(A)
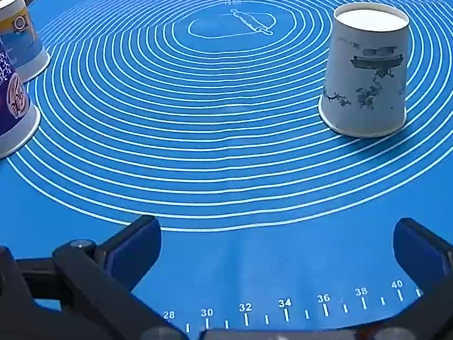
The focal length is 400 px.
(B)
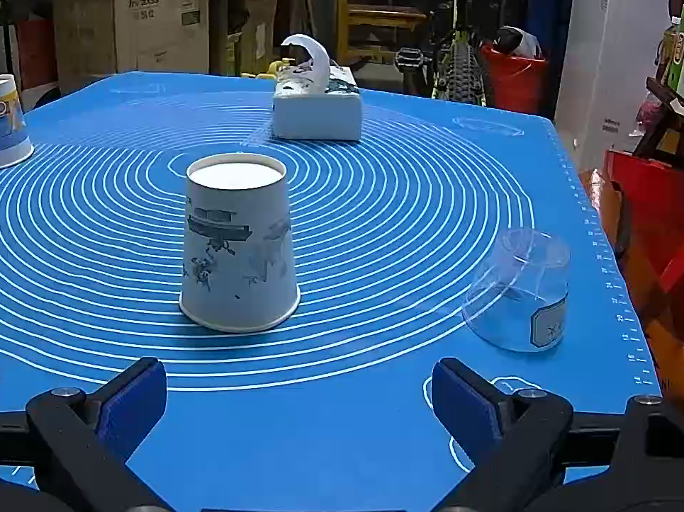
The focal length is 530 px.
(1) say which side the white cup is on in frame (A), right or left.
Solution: right
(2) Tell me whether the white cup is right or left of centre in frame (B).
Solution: left
